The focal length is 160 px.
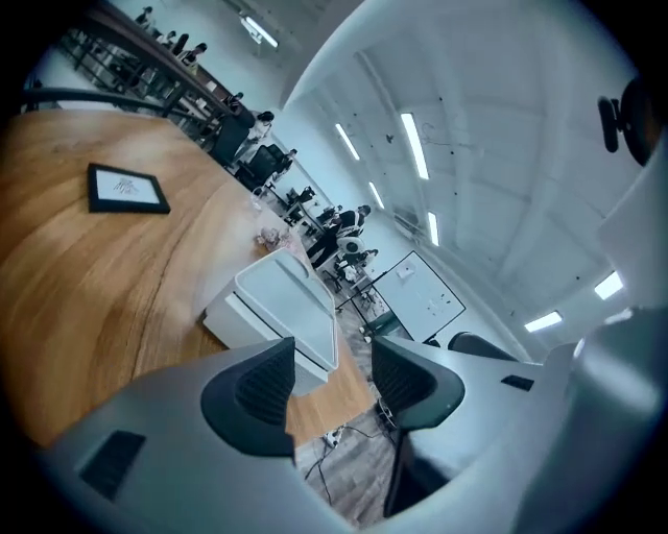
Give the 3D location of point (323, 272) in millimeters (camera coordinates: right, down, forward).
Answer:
(-282, 226, 3764)

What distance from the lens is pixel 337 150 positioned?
488.7 cm

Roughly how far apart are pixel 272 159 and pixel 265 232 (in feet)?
8.734

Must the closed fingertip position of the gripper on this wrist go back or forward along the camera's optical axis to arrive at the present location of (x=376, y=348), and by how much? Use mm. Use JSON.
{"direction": "back", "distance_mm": 24}

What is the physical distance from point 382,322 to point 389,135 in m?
4.022

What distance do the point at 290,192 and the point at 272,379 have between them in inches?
229.83

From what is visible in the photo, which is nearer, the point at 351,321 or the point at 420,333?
the point at 420,333

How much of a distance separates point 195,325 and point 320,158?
19.559ft

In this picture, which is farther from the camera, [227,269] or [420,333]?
[420,333]

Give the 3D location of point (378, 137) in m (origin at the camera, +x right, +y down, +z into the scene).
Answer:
(1.212, -3.524, 3.624)

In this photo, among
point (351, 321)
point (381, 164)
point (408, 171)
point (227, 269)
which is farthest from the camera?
point (381, 164)

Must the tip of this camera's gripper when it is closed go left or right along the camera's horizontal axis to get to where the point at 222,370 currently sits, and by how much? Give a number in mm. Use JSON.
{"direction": "left", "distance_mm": 52}

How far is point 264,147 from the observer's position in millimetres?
2243

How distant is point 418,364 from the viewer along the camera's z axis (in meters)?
0.054

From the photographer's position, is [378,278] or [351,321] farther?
[351,321]

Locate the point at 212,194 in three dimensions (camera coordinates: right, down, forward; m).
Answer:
(-0.393, -0.222, 0.409)

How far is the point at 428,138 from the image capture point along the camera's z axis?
7.960 ft

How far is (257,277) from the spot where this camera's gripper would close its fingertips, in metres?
0.174

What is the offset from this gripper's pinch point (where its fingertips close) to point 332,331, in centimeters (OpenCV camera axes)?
(-1.3, 8.6, 19.9)

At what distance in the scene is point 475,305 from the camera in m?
3.543

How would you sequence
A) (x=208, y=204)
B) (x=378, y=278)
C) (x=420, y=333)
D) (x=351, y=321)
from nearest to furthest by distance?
(x=208, y=204), (x=420, y=333), (x=378, y=278), (x=351, y=321)

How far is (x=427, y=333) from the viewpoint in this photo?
1.965m

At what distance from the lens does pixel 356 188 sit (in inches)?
216.16

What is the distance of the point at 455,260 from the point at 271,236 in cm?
540.8

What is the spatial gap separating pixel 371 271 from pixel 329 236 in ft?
9.025

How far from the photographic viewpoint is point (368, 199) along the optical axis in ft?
18.592

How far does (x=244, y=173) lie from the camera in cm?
201.9
